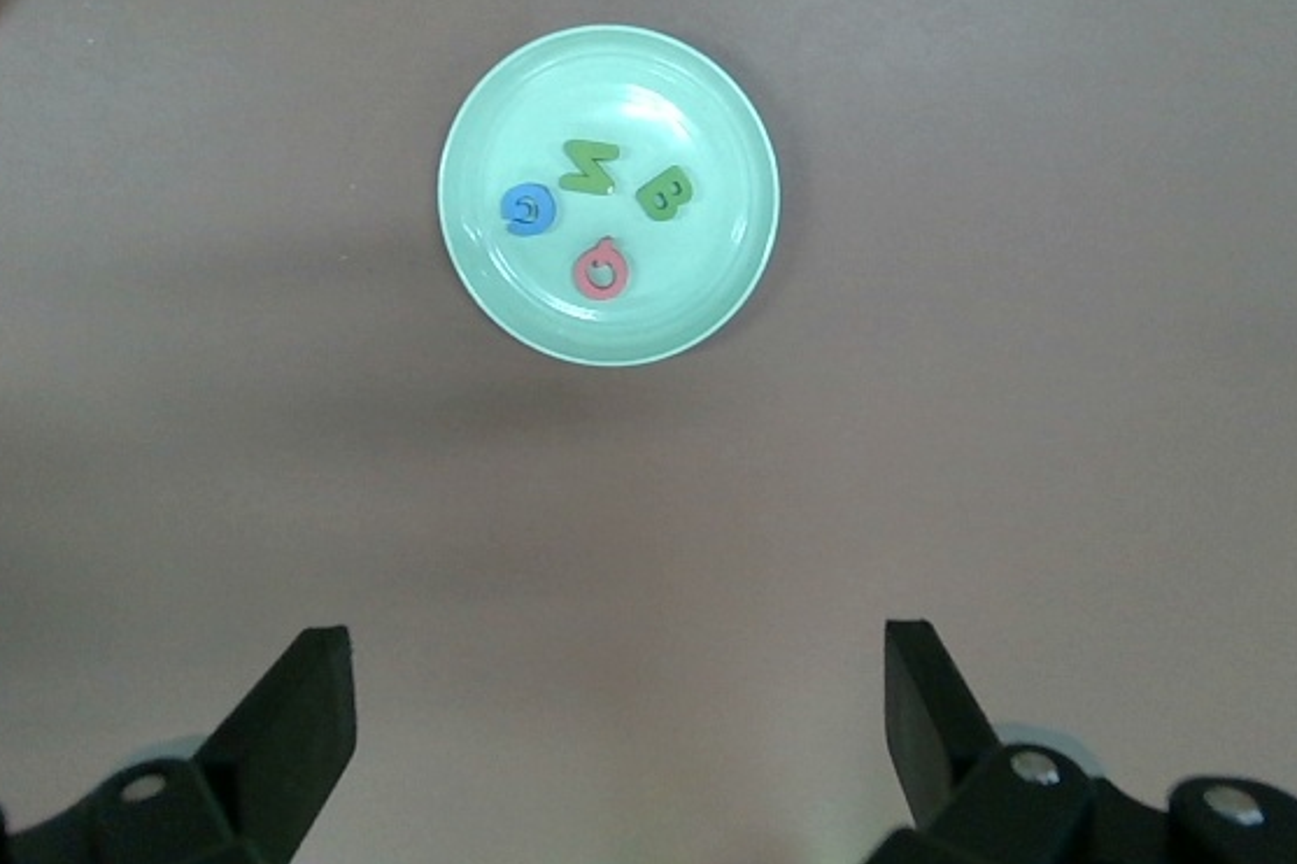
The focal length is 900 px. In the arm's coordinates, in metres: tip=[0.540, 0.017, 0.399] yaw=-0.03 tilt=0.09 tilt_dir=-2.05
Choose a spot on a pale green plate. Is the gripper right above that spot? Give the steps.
Pale green plate: pixel (697, 296)
Spot straight below the gripper: (680, 278)
Error right in the picture ≈ 0.010 m
Error up in the picture ≈ -0.011 m
Picture right, in the arm's axes = (cos(yaw), sin(yaw)) = (cos(-0.03), sin(-0.03)) = (1.000, -0.030)
Picture up, in the arm's axes = (-sin(yaw), cos(yaw)) = (0.030, 1.000)
Move = error right × picture right + error up × picture up = 0.010 × (1.000, -0.030) + (-0.011) × (0.030, 1.000) = (0.010, -0.011) m
New position = tip + move = (0.540, 0.017) + (0.010, -0.011) = (0.550, 0.006) m
Distance to move = √(0.010² + (-0.011)²) = 0.015 m
Lined up (within 0.02 m)? 0.015 < 0.02, so yes
